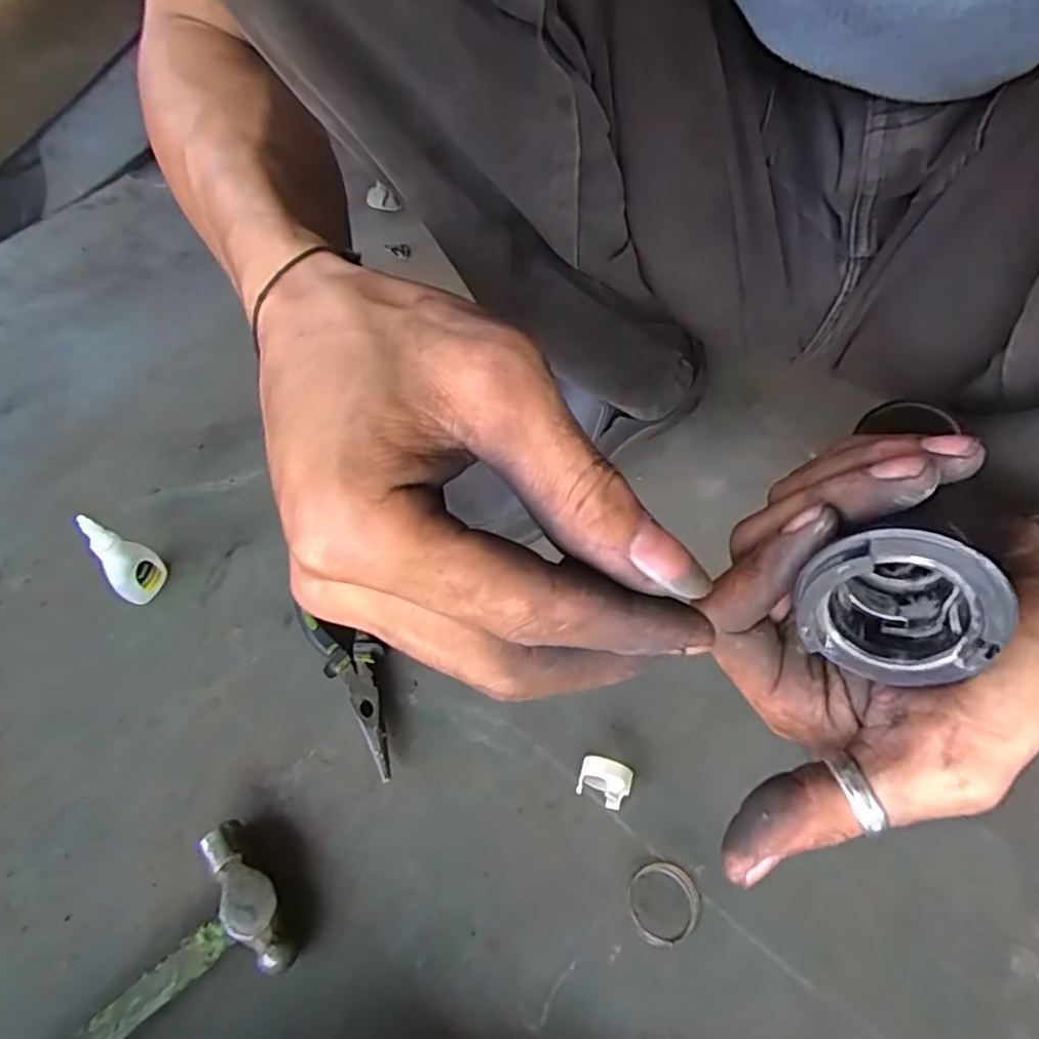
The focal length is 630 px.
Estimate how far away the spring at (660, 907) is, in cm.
31.7
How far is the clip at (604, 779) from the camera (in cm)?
34.8
